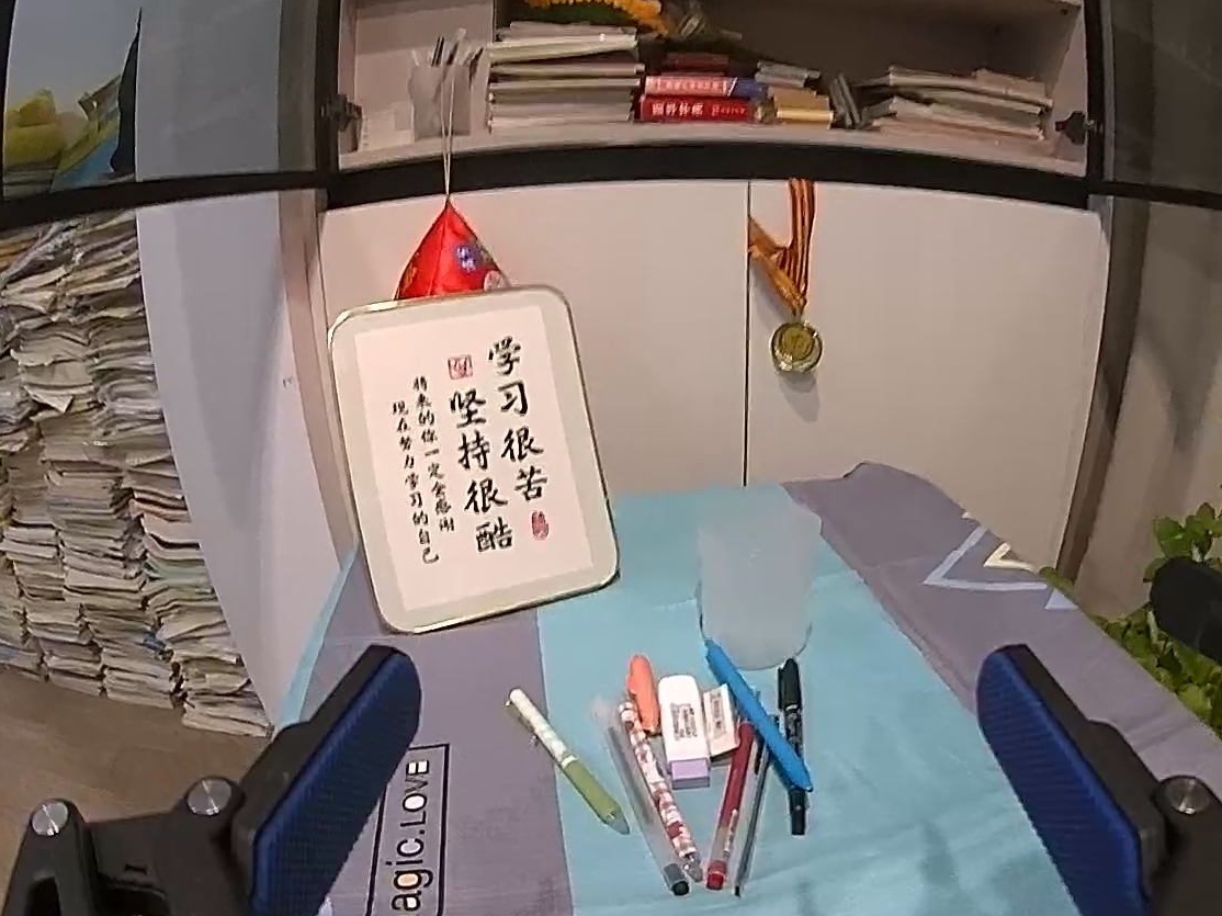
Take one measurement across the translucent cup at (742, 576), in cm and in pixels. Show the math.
Actual span ≈ 7.5 cm
Edges: (698, 569), (813, 587)
Span in the image = √((813 − 698)² + (587 − 569)²) = 116 px
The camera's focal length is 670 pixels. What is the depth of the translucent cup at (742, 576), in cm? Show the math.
Distance from the camera = focal length × actual span / span in the image = 670 × 7.5 / 116 = 43.3 cm
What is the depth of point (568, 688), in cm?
40.8
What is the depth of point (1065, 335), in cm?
85.5
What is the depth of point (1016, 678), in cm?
9.8
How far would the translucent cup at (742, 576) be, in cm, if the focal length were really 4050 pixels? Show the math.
Distance from the camera = focal length × actual span / span in the image = 4050 × 7.5 / 116 = 261.9 cm
